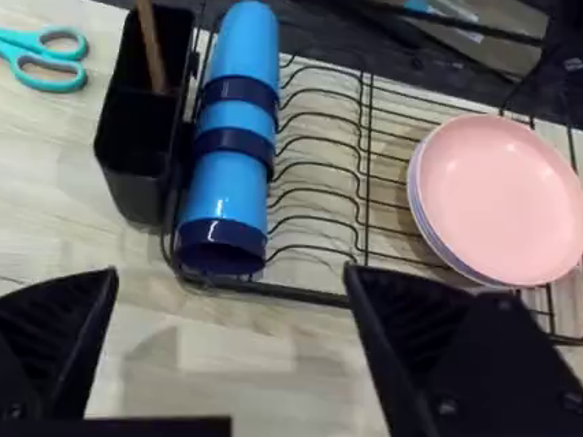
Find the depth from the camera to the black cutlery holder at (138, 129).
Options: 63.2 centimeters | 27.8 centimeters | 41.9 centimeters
41.9 centimeters
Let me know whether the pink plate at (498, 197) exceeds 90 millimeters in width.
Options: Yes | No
Yes
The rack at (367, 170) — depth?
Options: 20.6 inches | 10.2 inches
20.6 inches
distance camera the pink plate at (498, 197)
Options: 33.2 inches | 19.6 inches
19.6 inches
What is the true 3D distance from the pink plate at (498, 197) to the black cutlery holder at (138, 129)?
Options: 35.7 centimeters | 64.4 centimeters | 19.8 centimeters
35.7 centimeters
